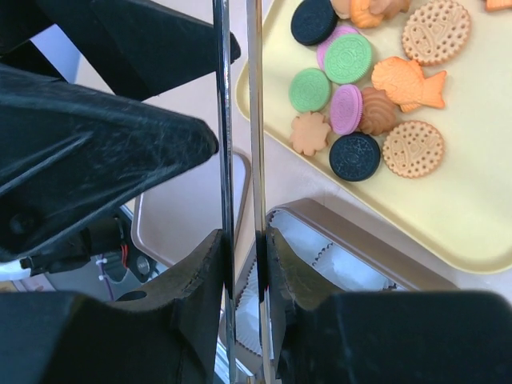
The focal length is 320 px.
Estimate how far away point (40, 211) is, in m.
0.108
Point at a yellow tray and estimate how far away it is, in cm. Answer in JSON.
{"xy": [456, 210], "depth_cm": 26.2}
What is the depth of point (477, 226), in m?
0.255
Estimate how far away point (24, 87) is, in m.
0.086
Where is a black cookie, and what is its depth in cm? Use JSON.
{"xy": [354, 155], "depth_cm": 29.2}
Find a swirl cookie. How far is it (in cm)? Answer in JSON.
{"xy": [379, 118], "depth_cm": 26.7}
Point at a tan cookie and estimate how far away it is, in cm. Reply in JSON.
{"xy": [413, 151], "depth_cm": 26.7}
